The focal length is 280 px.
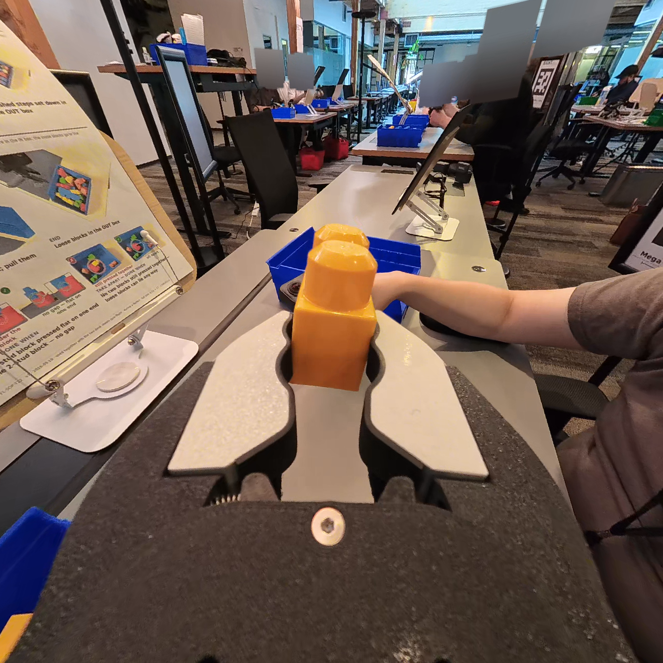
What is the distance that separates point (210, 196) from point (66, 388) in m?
3.216

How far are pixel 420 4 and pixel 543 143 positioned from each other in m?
5.822

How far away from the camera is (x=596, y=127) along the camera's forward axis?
371.6 centimetres

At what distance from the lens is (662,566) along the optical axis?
0.294 m

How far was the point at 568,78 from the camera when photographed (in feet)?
4.621

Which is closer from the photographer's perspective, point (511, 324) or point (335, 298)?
point (335, 298)

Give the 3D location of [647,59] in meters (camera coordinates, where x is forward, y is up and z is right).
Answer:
(4.203, 4.104, 4.782)

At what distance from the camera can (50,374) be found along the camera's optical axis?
0.297m

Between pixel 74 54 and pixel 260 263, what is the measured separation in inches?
207.44

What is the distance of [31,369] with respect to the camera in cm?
28.7

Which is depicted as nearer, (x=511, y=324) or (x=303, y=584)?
(x=303, y=584)

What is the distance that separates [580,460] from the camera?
0.410 m

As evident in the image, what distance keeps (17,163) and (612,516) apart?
0.790m

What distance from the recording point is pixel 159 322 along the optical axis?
1.927 ft

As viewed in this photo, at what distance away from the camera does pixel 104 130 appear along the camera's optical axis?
2.571 feet

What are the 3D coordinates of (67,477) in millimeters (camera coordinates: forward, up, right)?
(355, -186, -337)

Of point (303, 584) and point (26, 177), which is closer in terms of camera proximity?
point (303, 584)

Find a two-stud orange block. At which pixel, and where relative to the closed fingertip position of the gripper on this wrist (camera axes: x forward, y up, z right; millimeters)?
(332,323), offset (-41, -5, 1)
